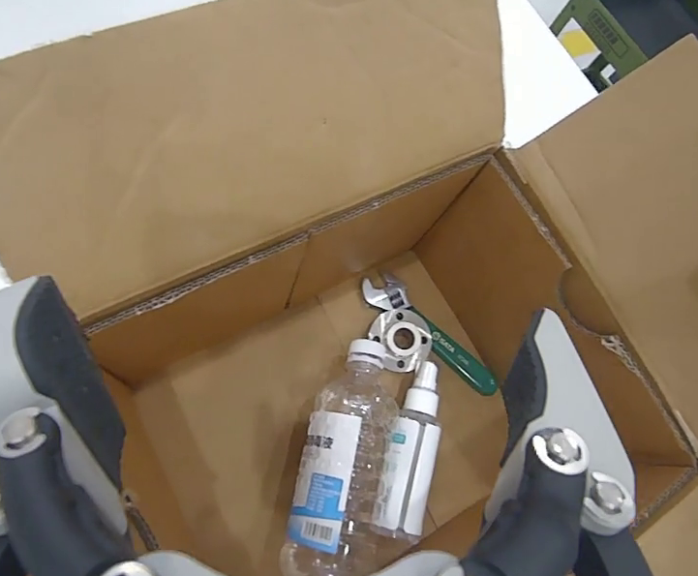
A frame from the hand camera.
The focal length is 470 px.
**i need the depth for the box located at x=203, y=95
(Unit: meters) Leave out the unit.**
0.216

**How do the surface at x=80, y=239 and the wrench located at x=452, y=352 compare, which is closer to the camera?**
surface at x=80, y=239

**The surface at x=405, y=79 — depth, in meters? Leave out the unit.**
0.270

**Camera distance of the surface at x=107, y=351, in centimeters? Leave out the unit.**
26.4

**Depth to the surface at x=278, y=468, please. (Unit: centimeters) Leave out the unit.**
37.1

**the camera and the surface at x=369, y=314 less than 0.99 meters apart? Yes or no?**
Yes

